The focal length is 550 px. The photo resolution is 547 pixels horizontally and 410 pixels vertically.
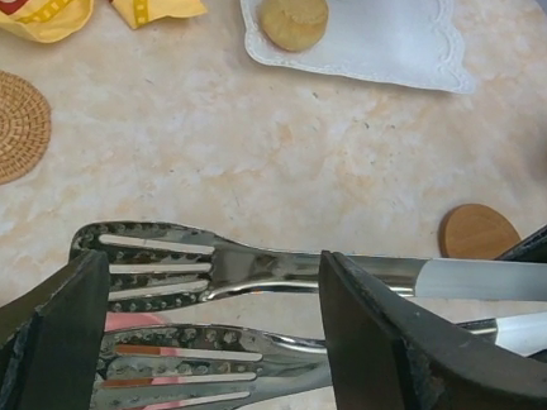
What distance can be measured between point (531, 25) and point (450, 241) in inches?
13.49

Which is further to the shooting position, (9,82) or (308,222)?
(308,222)

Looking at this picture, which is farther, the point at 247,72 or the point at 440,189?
the point at 440,189

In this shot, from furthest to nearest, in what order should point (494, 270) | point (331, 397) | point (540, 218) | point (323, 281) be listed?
point (540, 218)
point (331, 397)
point (494, 270)
point (323, 281)

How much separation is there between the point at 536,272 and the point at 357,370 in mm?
165

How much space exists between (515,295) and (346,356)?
0.15m

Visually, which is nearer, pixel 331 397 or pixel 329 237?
pixel 331 397

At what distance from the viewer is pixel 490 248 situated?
1.713ft

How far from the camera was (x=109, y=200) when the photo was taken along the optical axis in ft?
1.33

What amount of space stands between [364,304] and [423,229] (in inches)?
16.41

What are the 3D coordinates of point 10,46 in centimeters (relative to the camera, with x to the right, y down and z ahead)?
(-21.3, -12.9, 41.9)

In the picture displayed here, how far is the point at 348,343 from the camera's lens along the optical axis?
0.12 metres

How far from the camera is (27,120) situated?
15.61 inches

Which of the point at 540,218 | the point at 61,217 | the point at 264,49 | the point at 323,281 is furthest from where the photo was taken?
the point at 540,218

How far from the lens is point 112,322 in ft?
1.21

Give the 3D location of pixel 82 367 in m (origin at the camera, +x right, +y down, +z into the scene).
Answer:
(-0.042, 0.036, 0.118)

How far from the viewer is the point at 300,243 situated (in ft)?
1.49

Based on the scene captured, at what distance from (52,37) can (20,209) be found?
0.467 feet

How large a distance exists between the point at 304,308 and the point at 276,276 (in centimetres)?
24.2

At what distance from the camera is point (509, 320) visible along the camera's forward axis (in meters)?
0.21

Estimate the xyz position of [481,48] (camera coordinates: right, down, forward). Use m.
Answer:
(0.231, -0.176, 0.638)

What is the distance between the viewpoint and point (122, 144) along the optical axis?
425 mm

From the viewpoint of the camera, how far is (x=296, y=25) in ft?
1.62
